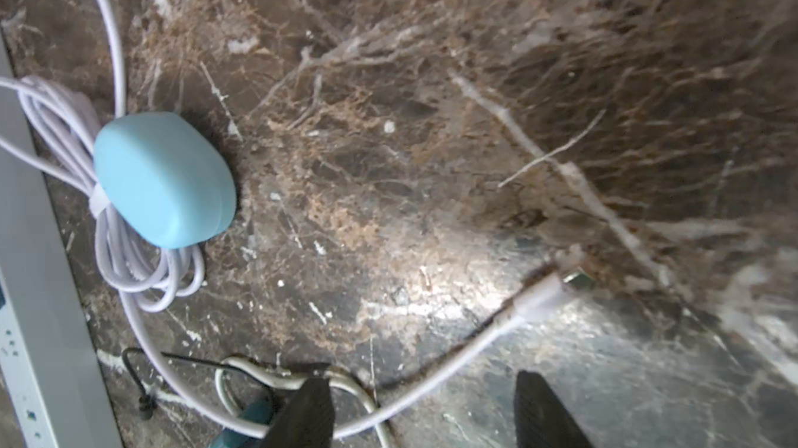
shift to point the fingers at the blue headset case at (162, 181): 9.7 cm to the left, then 1.9 cm up.
shift to point the fingers at the loose plug at (552, 294): 3.6 cm to the right, then 0.8 cm up.
axial distance tip to the blue headset case at (162, 181): 6.6 cm.
